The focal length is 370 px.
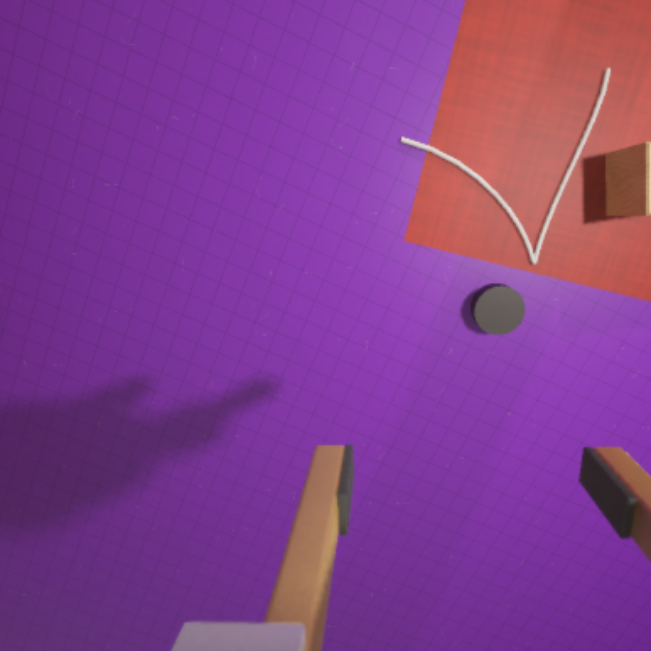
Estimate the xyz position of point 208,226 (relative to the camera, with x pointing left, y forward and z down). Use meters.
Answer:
(0.100, 0.340, -0.089)

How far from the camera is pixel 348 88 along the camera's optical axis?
0.289 metres

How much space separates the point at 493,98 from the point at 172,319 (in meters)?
0.341

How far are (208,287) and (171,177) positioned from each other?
0.322 feet

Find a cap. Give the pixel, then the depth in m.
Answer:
(498,309), 0.306 m

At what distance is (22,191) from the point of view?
0.355 m

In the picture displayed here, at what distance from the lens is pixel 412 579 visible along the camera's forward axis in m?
0.421

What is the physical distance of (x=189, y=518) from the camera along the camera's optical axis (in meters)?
0.435

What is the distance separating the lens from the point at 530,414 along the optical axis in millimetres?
346

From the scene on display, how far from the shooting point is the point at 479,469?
14.61 inches

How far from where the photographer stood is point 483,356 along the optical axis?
1.104 feet

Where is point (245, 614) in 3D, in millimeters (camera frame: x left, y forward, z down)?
(85, 465, 326)

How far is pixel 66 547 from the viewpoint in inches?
18.39

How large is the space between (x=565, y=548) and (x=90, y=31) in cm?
65.3
